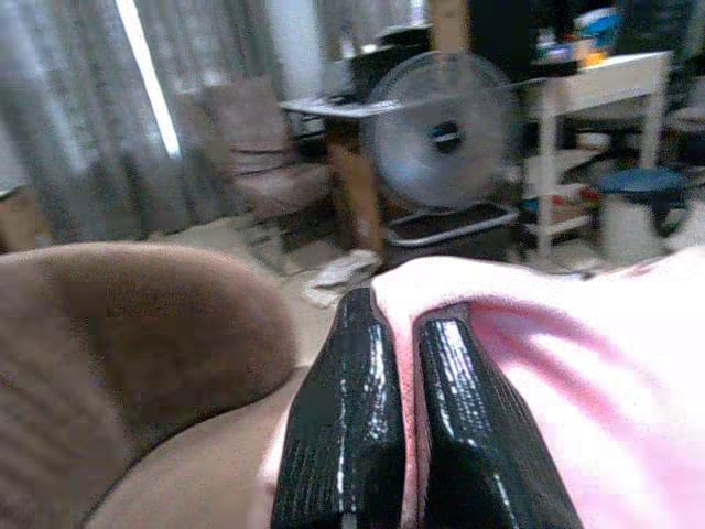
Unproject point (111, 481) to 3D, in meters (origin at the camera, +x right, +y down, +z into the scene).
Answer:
(-0.356, 0.316, 0.659)

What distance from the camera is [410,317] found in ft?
0.269

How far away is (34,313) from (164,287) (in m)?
0.167

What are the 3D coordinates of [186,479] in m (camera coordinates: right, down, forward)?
(-0.234, 0.299, 0.627)

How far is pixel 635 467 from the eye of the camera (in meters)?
0.091

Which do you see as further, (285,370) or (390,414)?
(285,370)

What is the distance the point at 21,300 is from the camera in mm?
611

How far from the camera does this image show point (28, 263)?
2.088ft

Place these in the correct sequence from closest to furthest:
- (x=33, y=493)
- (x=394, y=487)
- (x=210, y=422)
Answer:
(x=394, y=487)
(x=33, y=493)
(x=210, y=422)

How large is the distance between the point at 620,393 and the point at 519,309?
1.11 inches

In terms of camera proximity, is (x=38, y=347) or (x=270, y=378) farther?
(x=270, y=378)

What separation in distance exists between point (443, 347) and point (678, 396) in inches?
2.71

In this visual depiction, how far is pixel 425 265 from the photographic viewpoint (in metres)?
0.101

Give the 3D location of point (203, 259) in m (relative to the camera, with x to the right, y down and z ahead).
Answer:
(-0.248, -0.009, 0.738)

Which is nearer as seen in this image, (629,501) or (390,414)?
(390,414)

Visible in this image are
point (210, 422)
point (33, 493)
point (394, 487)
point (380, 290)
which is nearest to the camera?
point (394, 487)

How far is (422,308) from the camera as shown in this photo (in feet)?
0.276

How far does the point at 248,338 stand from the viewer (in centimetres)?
73.3

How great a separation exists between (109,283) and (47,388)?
6.18 inches

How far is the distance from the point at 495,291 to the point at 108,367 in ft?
2.264

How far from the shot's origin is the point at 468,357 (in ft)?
0.227

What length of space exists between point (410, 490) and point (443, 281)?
0.132ft

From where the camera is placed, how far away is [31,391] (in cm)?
58.8
